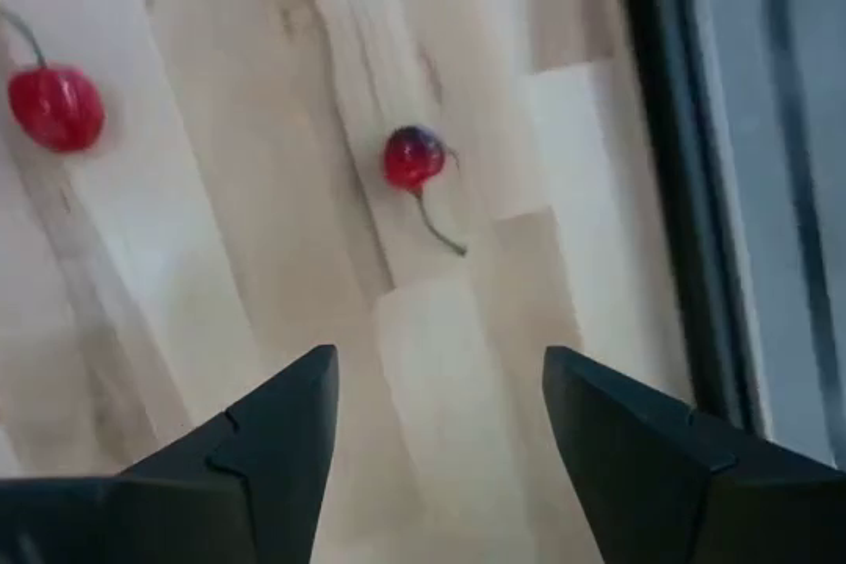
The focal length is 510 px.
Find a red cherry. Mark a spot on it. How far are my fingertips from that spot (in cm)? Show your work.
Where the fingertips would meet: pixel (455, 368), depth ≈ 10.9 cm
Red cherry: pixel (55, 101), depth ≈ 15.0 cm
Ahead = object depth − fingertip depth = 15.0 − 10.9 = 4.1 cm
Right of the fingertips ≈ -11.4 cm
Down from the fingertips ≈ -7.2 cm
Distance = √(ahead² + right² + down²) = √(4.1² + (-11.4)² + (-7.2)²) = 14.1 cm
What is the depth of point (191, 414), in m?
0.188
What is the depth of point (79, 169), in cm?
17.1
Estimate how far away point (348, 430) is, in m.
0.204
